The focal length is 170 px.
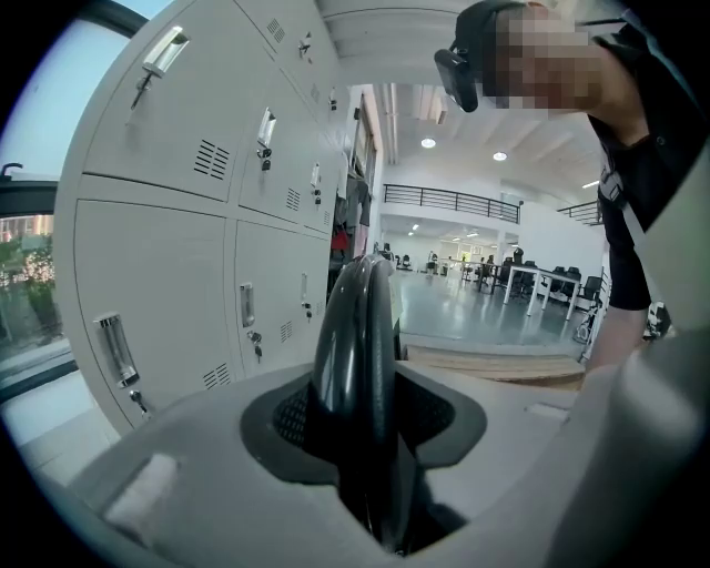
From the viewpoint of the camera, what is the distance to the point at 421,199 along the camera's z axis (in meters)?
6.252

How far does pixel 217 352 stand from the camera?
27.4 cm

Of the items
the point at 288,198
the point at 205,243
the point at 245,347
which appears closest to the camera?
the point at 205,243

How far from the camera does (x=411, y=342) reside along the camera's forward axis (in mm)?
1265

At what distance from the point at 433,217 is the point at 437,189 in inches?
49.43

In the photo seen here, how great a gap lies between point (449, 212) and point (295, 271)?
7.172 metres

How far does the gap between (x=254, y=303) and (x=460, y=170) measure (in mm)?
8277

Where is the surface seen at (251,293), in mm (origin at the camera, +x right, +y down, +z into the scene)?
(-260, 38, 366)

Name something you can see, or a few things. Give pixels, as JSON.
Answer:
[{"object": "lockers", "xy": [200, 221]}]

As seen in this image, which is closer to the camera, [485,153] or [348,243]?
[348,243]

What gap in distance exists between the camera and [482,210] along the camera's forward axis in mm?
5655

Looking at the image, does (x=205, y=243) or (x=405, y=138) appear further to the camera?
(x=405, y=138)

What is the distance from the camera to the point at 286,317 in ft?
1.769

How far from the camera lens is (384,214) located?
6.762m

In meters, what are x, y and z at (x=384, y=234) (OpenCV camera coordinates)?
(1.129, -1.909, 7.220)

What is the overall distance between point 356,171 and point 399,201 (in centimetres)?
349.8

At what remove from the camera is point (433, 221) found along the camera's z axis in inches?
250.72

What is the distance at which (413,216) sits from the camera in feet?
21.181
